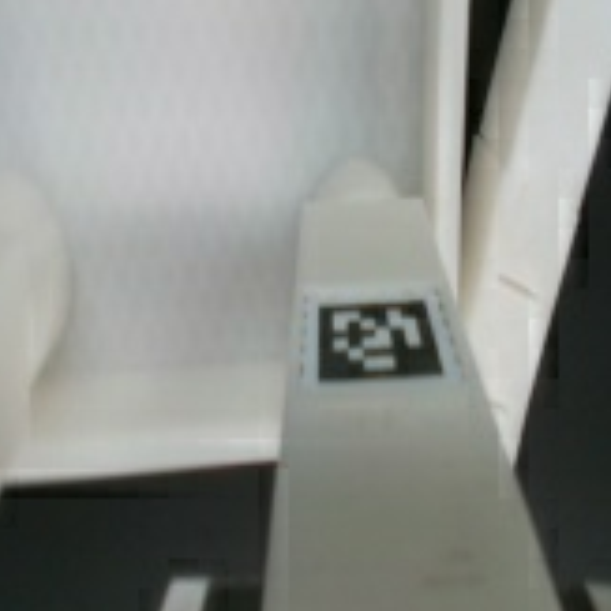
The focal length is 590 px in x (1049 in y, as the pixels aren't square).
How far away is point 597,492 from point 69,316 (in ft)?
0.574

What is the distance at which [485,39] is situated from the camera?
0.168m

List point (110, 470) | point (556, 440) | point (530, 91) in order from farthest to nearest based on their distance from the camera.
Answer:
point (556, 440)
point (110, 470)
point (530, 91)

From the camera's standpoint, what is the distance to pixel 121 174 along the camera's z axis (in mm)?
179

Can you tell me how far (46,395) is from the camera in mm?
183

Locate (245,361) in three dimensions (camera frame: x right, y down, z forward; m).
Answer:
(-0.019, 0.010, 0.189)

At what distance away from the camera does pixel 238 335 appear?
0.187 m

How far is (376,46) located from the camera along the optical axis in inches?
6.65

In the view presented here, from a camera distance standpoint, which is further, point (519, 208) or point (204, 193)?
point (204, 193)

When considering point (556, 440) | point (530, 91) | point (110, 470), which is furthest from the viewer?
point (556, 440)

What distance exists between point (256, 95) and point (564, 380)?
0.111 m

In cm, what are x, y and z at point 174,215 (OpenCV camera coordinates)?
(-3.9, -1.5, 18.1)

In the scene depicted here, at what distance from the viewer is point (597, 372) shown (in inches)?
7.37

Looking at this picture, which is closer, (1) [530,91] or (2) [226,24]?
(1) [530,91]

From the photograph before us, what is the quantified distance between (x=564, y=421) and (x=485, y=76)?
0.233ft

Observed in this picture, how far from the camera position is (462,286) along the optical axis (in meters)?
0.160

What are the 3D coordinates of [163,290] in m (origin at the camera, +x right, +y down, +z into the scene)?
(-0.043, -0.003, 0.185)

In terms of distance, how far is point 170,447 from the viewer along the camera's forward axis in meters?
0.166

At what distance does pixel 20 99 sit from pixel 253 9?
0.222 feet

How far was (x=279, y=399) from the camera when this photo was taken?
176 mm

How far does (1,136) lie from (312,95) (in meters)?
0.089

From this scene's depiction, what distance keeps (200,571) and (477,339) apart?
0.106 m

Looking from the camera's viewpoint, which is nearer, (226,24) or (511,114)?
(511,114)
